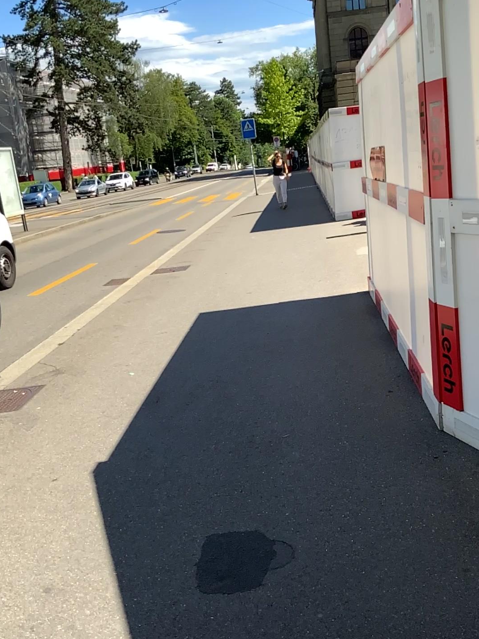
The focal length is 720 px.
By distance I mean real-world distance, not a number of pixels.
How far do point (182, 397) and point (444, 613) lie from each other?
2.58 m

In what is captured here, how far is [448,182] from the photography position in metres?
3.10

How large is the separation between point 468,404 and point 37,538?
199 centimetres

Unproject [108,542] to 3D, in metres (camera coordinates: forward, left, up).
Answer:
(2.84, 0.52, -0.88)

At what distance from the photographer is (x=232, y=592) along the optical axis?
240 cm

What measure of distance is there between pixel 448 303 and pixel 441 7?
4.20ft

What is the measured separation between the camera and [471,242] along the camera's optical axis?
3039mm

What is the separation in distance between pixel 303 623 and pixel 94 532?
1100 mm

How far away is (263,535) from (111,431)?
6.91 feet

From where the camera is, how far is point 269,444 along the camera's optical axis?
11.8 feet

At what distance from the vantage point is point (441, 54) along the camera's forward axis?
2.99 metres

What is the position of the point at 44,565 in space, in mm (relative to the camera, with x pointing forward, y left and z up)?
(2740, 742, -939)

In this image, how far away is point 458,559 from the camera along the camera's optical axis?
241 cm

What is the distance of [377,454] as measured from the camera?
10.9 feet

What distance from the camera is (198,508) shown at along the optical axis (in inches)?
119

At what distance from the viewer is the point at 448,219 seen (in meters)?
3.18

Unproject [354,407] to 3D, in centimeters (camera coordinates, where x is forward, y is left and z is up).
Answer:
(397, -64, -49)
